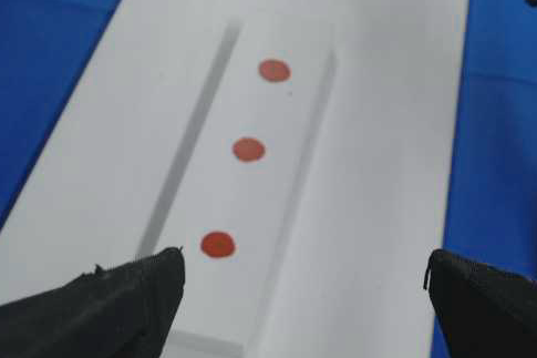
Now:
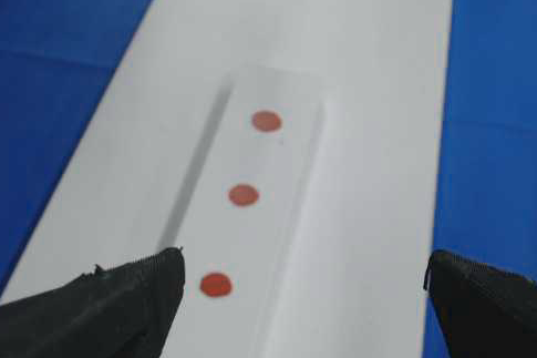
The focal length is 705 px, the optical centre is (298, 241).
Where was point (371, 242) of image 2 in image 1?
[382, 202]
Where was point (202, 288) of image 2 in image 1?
[203, 248]
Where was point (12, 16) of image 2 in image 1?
out of view
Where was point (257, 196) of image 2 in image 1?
[263, 151]
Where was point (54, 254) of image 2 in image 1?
[48, 208]
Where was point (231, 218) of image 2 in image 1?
[235, 175]
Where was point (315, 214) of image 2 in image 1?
[323, 171]
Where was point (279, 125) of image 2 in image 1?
[288, 75]
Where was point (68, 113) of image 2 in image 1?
[63, 58]
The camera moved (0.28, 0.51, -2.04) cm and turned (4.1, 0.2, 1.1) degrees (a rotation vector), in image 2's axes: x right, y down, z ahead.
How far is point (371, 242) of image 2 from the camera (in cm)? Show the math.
In image 1: (382, 202)
Lens distortion: small
Without the rotation = (382, 202) rotated by (-4.1, -0.2, -1.1) degrees = (379, 251)
Parallax in y = 251 - 242 = 9 px, too small to triangulate
Depth by eye ≈ 41.8 cm
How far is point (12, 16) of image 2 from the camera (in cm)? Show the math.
In image 1: out of view, so can't triangulate
Depth by eye ≈ 52.2 cm
